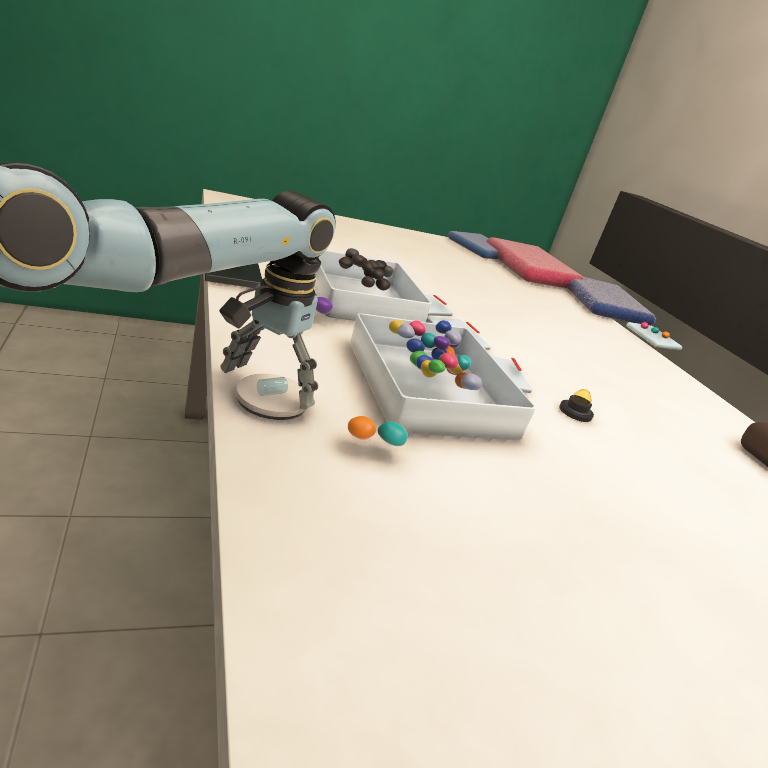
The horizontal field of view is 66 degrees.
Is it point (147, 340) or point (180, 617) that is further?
point (147, 340)

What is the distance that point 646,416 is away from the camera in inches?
43.76

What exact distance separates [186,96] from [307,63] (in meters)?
0.463

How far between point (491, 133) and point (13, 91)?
5.907ft

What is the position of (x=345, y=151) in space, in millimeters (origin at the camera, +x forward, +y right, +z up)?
(2403, -157, 947)

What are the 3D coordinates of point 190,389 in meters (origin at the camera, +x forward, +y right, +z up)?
(1.941, -0.637, -0.018)

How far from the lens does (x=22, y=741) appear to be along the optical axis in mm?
1039

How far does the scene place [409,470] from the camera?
0.759m

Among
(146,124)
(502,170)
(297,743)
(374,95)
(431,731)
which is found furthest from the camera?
(502,170)

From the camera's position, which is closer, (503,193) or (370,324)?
(370,324)

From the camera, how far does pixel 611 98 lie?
2572mm

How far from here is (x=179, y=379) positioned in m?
2.196

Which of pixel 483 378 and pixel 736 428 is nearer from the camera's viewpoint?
pixel 483 378

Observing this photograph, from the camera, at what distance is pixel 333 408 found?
84.4cm

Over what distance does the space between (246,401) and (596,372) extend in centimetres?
79.1

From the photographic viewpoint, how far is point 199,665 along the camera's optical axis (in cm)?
124.5

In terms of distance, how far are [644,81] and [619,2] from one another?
33.3 centimetres

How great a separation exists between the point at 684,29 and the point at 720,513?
7.020ft

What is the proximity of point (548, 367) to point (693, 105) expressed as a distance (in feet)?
5.186

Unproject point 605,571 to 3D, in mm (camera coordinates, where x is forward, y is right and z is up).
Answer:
(683, 256, -217)

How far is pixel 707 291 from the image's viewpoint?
1.760 metres

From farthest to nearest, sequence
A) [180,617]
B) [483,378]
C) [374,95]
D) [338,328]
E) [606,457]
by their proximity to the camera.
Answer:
[374,95] → [180,617] → [338,328] → [483,378] → [606,457]

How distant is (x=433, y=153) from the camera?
2501 mm
